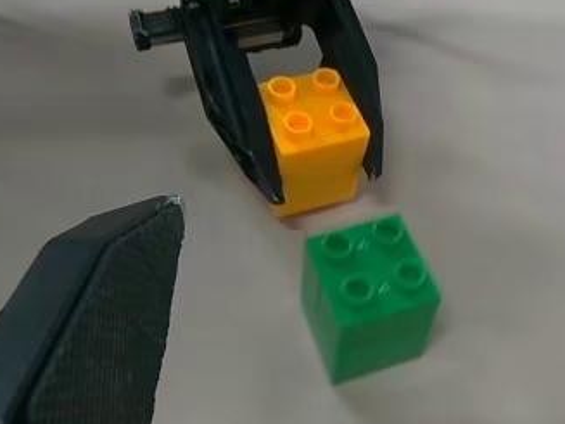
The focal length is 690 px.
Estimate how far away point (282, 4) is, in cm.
25.1
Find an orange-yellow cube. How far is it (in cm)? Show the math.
Pixel: (318, 128)
Edges: (310, 74), (325, 205)
Size in pixels = sqrt((325 - 310)^2 + (205 - 74)^2) = 132 px
Real size: about 4.6 cm
Distance from the camera = focal length * real size / size in pixels = 690 * 4.6 / 132 = 24.0 cm
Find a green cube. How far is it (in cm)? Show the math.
Pixel: (368, 289)
Edges: (347, 226), (393, 364)
Size in pixels = sqrt((393 - 347)^2 + (364 - 226)^2) = 145 px
Real size: about 4.4 cm
Distance from the camera = focal length * real size / size in pixels = 690 * 4.4 / 145 = 20.9 cm
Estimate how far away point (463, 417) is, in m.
0.198
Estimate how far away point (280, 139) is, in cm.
22.3
